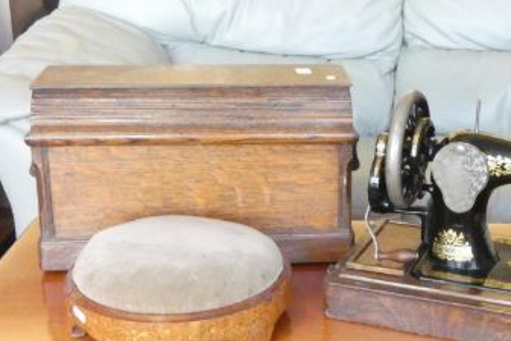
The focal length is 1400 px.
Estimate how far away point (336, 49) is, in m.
2.88
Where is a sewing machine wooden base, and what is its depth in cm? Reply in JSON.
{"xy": [502, 314], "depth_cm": 168.3}
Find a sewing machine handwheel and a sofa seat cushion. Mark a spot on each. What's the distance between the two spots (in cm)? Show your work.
Sewing machine handwheel: pixel (408, 149), depth ≈ 174.8 cm
Sofa seat cushion: pixel (356, 69), depth ≈ 285.9 cm
Offset in the image plane ≈ 22.9 cm
Depth offset = 285.9 − 174.8 = 111.1 cm
Distance = √(offset in the image plane² + depth offset²) = √(22.9² + 111.1²) = 113.4 cm
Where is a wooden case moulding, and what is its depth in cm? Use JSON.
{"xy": [195, 152], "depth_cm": 187.4}
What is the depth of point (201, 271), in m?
1.67
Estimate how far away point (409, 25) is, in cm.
290.6
